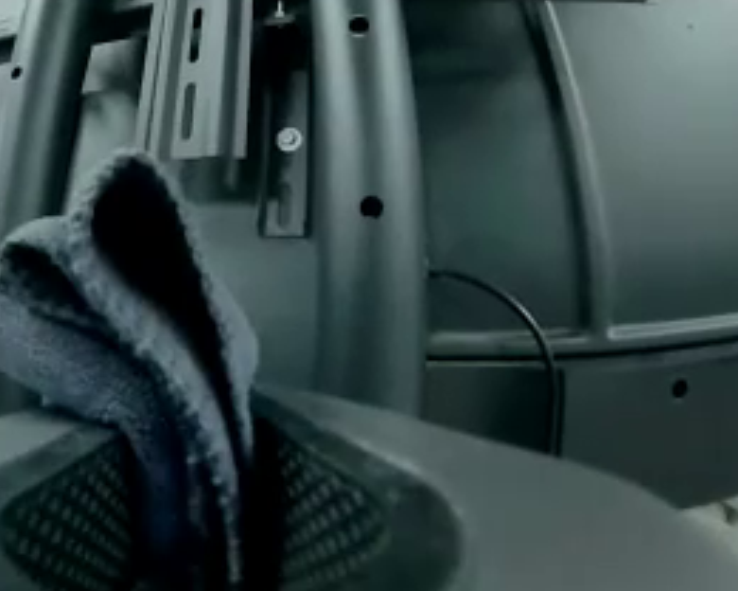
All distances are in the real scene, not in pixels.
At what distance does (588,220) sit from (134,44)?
1.251 ft

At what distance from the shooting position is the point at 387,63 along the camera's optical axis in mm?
188

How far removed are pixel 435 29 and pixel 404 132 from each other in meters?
0.19

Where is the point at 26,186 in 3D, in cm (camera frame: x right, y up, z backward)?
(-19.0, 5.5, -18.4)

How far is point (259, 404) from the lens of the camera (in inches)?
3.76

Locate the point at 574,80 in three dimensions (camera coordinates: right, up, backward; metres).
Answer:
(0.171, 0.153, -0.318)

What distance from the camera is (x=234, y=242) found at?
0.27 m

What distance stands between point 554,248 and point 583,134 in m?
0.09

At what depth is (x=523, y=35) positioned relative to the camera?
317 millimetres

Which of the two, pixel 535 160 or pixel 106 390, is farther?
pixel 535 160

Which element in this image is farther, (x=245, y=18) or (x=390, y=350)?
(x=245, y=18)

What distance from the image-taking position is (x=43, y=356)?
0.240 ft

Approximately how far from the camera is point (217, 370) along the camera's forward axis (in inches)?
3.18

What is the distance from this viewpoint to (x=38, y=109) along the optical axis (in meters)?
0.18

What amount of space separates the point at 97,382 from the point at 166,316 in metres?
0.02

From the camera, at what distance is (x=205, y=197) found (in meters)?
0.27

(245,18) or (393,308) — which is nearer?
(393,308)
